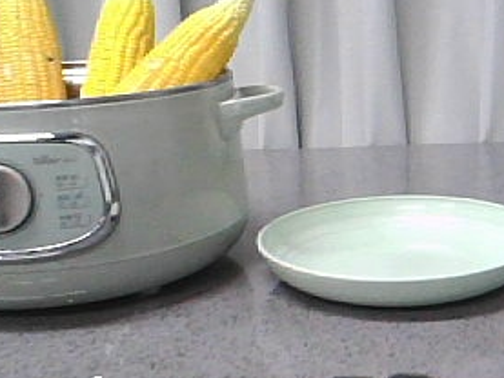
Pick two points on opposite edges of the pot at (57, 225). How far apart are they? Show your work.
Real size ≈ 12.4 cm
Edge pixels: (53, 100), (61, 304)
Size in the image = sqrt((61 - 53)^2 + (304 - 100)^2) = 204 px
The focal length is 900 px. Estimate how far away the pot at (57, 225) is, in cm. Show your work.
Distance from the camera = focal length * real size / size in the image = 900 * 12.4 / 204 = 54.7 cm
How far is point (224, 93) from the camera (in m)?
0.604
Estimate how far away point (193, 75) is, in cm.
62.3
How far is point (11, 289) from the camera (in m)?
0.543
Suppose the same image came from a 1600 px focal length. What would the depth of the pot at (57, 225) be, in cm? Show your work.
Distance from the camera = focal length * real size / size in the image = 1600 * 12.4 / 204 = 97.3 cm
